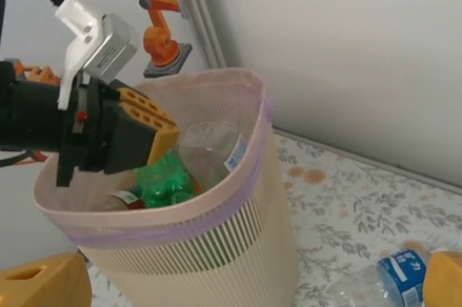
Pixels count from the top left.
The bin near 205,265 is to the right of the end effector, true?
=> No
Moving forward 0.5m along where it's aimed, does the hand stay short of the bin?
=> No
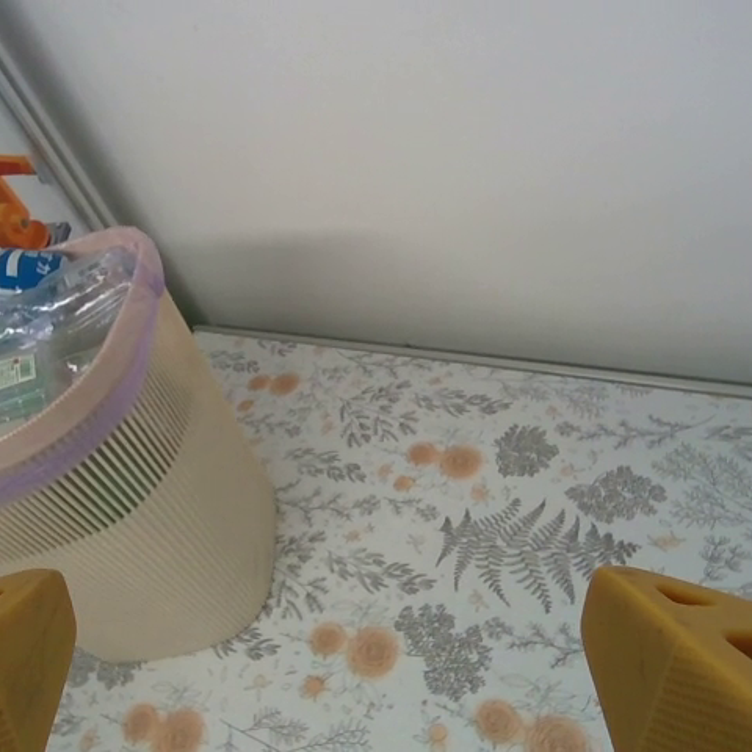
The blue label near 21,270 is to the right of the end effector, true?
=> No
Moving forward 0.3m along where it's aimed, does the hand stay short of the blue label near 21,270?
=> Yes
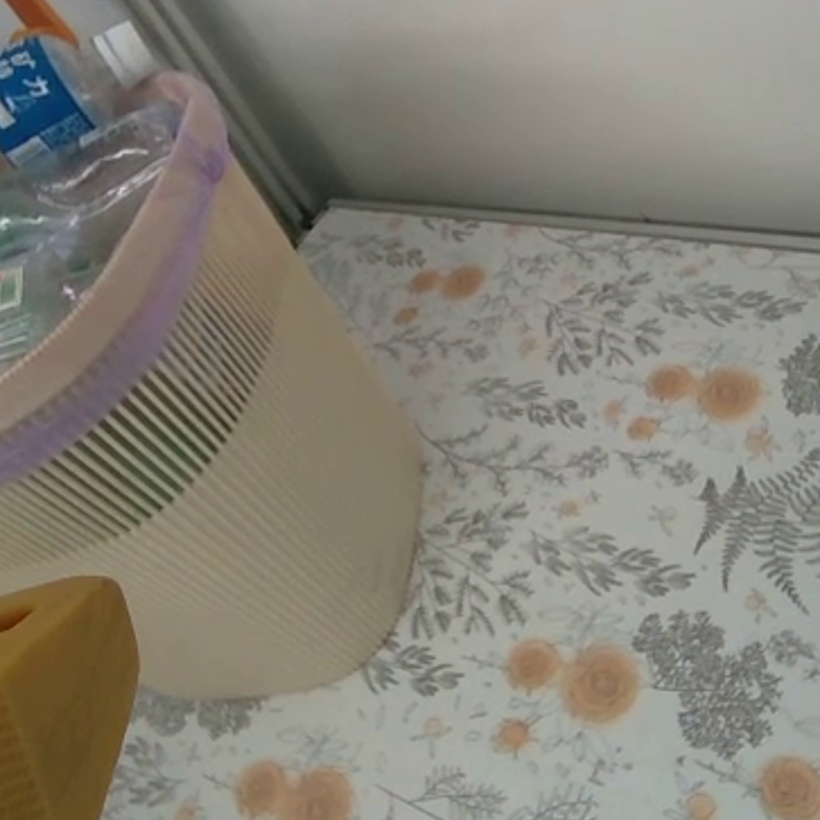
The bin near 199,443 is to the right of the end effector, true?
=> No
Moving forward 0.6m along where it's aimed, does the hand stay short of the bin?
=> No
